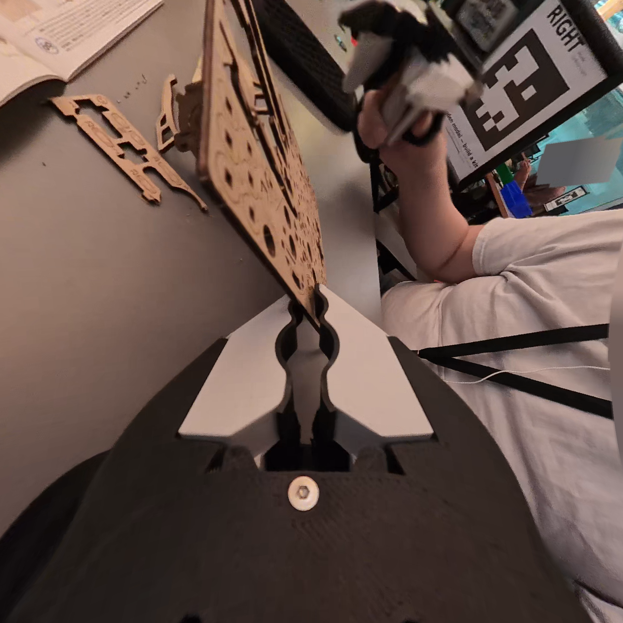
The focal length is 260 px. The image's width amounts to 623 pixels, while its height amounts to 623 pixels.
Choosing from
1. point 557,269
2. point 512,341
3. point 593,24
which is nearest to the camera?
point 512,341

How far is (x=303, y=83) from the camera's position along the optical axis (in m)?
0.329

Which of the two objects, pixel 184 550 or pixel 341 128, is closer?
pixel 184 550

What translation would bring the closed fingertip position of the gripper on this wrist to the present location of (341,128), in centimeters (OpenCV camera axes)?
(4.4, -24.9, 22.3)

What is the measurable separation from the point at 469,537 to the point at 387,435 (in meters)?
0.023

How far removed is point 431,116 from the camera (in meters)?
0.243

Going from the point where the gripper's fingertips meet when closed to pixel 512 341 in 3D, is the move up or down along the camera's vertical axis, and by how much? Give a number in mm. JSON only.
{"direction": "down", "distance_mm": 48}

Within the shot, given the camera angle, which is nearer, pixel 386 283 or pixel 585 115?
pixel 386 283

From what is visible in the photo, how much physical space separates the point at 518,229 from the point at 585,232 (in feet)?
0.240

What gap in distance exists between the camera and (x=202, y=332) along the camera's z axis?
0.494ft

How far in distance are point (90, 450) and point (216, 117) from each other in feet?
0.425

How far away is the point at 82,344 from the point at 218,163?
0.353 ft

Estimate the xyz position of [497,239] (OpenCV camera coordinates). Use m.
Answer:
(0.283, -0.109, 0.397)

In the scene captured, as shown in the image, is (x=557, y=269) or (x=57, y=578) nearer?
(x=57, y=578)

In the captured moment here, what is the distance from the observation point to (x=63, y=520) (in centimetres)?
8.5

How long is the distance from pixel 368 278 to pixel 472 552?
260 mm

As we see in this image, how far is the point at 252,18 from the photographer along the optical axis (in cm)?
10.3

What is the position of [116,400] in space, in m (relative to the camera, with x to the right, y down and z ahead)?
(-0.086, 0.039, 0.116)

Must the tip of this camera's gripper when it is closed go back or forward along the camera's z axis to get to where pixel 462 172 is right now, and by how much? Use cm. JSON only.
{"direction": "forward", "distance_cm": 50.9}

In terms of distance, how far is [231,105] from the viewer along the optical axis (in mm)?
72

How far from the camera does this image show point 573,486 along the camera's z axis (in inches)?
9.17

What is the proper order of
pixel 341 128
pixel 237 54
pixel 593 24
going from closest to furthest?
pixel 237 54, pixel 341 128, pixel 593 24

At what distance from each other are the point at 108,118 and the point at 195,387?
6.94 inches

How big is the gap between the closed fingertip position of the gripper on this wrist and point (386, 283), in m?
0.450

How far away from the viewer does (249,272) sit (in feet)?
0.610

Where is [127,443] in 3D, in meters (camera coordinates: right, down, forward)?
(-0.044, 0.032, 0.063)

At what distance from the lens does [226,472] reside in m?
0.055
